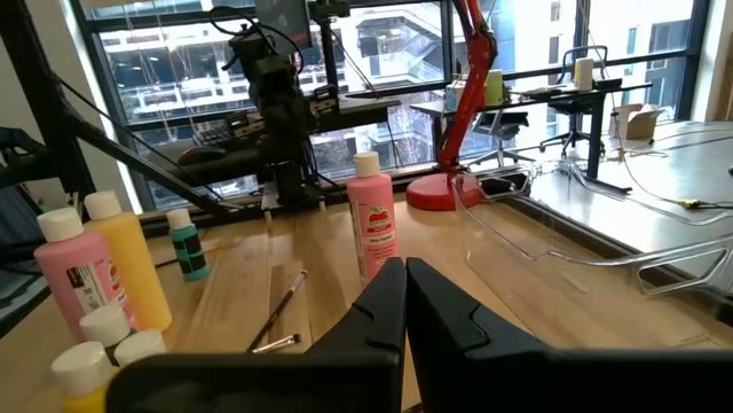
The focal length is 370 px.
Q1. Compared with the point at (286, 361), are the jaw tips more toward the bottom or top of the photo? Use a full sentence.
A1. The jaw tips are nearer the top of the photo than the point at (286, 361).

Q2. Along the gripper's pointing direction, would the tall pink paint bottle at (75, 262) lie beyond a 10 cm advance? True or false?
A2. true

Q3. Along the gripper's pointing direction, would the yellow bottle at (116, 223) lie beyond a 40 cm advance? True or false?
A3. false

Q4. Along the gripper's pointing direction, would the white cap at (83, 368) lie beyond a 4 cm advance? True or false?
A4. true

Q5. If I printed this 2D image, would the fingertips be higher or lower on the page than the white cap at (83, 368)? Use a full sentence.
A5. The fingertips are higher in the 2D image.

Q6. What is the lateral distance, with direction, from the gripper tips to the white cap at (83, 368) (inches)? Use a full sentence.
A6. The lateral move that lines the hand up with the white cap at (83, 368) is 7.5 in to the left.

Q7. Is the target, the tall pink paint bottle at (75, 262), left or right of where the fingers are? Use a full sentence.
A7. The tall pink paint bottle at (75, 262) lies to the gripper's left.

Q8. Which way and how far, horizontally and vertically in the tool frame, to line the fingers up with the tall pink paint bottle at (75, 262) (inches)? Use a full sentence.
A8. The sideways and vertical offset from the gripper's axis to the tall pink paint bottle at (75, 262) is 10.6 in to the left and 3.9 in down.

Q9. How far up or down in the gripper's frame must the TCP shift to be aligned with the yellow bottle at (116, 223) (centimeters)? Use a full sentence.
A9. In the gripper's frame, the vertical correction needed to align with the yellow bottle at (116, 223) is 8.8 cm down.

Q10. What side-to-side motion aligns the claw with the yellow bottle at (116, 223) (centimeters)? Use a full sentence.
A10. Laterally, the yellow bottle at (116, 223) lies away from the gripper tips by 26.7 cm to the left.

